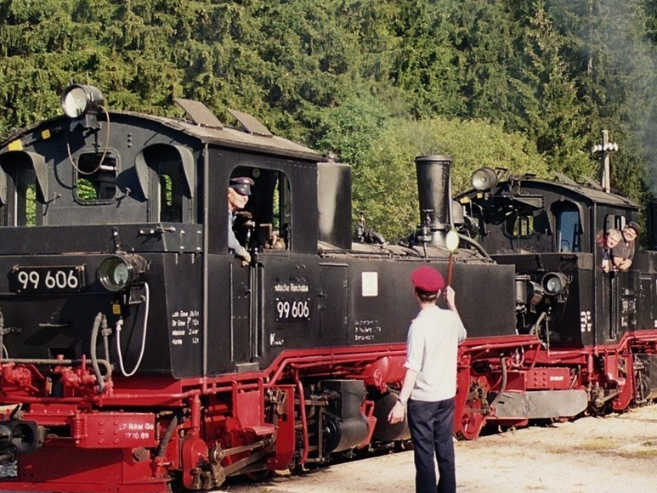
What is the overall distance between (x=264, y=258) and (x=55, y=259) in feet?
5.62

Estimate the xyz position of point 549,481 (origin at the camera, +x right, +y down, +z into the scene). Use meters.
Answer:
(1.91, 2.04, 12.09)

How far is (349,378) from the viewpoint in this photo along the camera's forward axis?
12867 millimetres

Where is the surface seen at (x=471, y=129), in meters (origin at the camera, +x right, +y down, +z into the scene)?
(4.94, -4.05, 48.35)

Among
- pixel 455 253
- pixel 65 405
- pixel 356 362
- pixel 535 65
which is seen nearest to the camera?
pixel 65 405

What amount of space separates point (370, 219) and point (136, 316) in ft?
104

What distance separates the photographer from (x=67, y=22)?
4225 centimetres

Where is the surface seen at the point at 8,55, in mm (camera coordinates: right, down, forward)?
(-9507, -5702, 42831)

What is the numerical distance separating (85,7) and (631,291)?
2823 centimetres

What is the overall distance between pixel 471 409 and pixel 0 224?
6.21 metres

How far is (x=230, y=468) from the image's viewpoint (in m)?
11.4

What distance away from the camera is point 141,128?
35.9 feet

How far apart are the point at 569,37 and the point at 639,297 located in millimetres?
46439

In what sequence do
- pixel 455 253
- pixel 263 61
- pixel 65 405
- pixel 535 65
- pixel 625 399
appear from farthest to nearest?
pixel 535 65 > pixel 263 61 > pixel 625 399 > pixel 455 253 > pixel 65 405

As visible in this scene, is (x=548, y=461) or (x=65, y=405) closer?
(x=65, y=405)

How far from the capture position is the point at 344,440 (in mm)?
12454

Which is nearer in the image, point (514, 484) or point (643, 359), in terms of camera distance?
point (514, 484)

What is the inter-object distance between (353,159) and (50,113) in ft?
43.4

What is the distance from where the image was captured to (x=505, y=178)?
717 inches

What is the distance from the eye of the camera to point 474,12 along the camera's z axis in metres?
65.1

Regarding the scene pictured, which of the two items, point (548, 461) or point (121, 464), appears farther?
point (548, 461)

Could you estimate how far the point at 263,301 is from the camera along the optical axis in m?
11.3

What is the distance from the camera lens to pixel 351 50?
53363 millimetres
